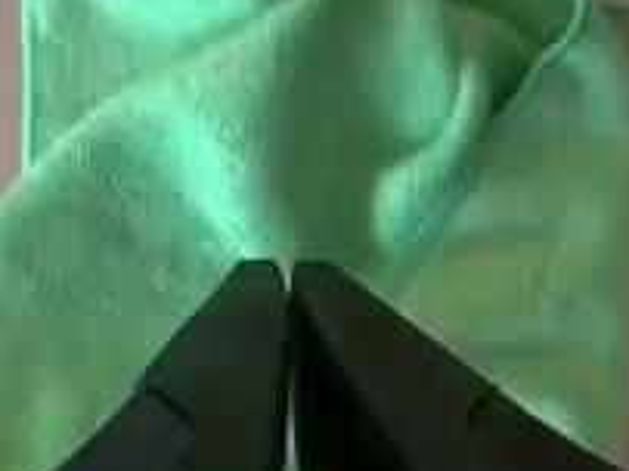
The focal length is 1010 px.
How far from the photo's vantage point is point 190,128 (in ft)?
0.868

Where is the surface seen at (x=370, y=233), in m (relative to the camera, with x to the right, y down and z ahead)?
(0.014, -0.001, 0.274)

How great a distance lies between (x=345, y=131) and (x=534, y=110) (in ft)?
0.169

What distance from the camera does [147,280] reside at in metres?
0.286

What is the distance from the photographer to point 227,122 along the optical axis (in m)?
0.259

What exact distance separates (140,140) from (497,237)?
0.325ft

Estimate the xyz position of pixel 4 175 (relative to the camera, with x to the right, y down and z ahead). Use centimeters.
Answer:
(-9.4, -1.8, 29.5)

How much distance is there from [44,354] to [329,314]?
0.212 meters

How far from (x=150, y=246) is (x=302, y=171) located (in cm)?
5.0

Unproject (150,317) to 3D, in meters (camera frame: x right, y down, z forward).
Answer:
(-0.048, 0.023, 0.287)

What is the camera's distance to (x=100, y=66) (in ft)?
0.951

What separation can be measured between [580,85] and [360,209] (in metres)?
0.068

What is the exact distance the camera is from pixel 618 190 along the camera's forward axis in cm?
27.8

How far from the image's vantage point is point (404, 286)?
0.908ft

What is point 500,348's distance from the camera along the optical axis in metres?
0.275

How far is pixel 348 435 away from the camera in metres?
0.080

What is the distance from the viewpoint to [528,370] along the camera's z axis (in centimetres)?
27.6

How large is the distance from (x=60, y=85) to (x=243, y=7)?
61 millimetres
